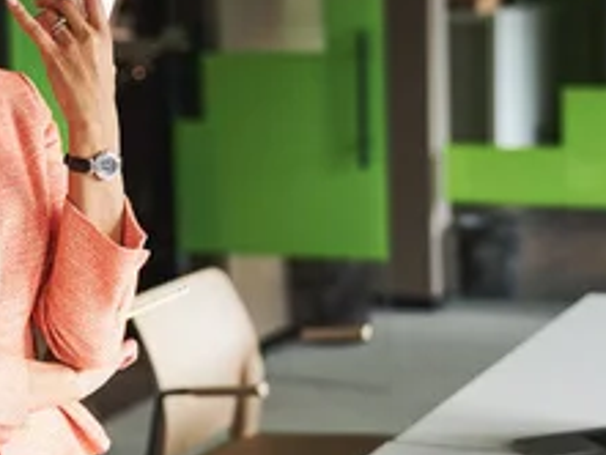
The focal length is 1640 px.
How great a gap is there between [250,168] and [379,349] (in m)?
0.83

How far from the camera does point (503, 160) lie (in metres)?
5.95

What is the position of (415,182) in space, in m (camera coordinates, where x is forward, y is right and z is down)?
(5.99, 0.40, -0.16)

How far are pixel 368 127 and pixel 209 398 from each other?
2546 millimetres

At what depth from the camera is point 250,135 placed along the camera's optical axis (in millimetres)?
5844

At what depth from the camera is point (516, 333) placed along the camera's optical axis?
5987 mm

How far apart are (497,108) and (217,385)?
2670 mm

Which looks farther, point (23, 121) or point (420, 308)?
point (420, 308)

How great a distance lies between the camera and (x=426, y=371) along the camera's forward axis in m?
5.84

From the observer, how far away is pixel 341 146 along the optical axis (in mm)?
5913

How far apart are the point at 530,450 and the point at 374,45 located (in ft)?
11.9

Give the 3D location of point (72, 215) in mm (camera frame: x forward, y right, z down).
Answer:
(1707, -241, -13)

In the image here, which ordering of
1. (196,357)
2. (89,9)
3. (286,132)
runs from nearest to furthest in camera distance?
(89,9) → (196,357) → (286,132)

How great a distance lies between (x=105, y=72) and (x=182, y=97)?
4040 millimetres

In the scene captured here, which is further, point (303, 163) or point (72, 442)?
point (303, 163)

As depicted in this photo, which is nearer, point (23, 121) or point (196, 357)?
point (23, 121)

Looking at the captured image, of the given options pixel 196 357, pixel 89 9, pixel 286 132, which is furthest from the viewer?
pixel 286 132

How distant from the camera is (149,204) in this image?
5720 mm

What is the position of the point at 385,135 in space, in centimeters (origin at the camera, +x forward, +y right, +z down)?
(598, 30, -33)

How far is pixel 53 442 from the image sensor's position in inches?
67.0

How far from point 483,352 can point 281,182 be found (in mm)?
949

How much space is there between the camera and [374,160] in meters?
5.95

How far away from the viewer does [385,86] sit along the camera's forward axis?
19.6ft
